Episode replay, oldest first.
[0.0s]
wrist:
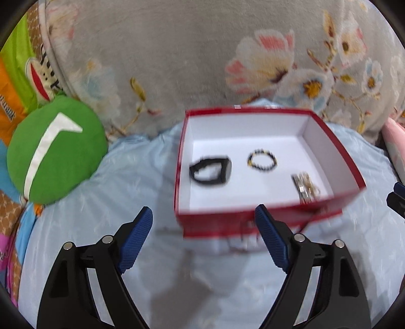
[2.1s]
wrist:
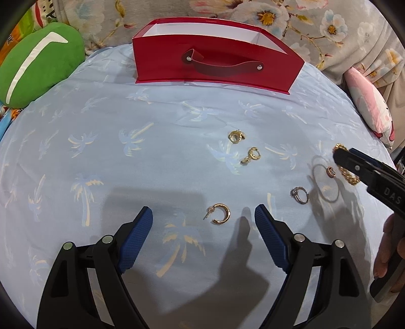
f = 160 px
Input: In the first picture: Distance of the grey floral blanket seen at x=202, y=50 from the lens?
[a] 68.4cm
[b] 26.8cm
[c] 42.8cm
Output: b
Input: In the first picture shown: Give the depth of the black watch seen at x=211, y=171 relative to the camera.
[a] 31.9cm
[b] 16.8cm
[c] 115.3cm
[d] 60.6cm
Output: a
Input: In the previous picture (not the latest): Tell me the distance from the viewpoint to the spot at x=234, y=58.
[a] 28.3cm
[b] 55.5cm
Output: a
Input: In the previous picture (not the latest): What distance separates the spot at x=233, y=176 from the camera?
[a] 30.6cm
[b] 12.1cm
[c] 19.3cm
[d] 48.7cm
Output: a
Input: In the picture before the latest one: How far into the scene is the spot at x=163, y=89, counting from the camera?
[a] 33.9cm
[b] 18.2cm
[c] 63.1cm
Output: a
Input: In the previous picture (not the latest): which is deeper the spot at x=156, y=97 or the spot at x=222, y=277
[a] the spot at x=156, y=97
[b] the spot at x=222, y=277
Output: a
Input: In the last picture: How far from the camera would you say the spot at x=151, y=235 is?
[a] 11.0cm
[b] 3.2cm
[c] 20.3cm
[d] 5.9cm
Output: a
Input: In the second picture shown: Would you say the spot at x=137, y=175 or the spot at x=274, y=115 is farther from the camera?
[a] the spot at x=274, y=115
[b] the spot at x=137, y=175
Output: a
